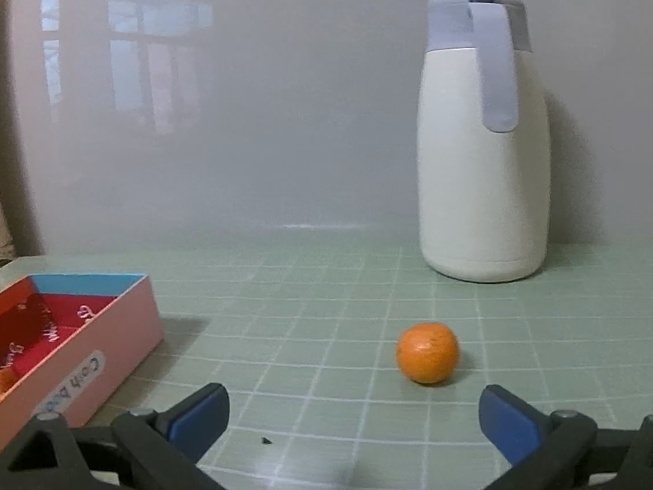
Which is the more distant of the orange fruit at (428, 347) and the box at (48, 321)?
box
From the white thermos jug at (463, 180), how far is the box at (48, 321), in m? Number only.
0.414
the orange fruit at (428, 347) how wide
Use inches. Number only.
1.4
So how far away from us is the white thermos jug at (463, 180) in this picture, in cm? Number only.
34.3
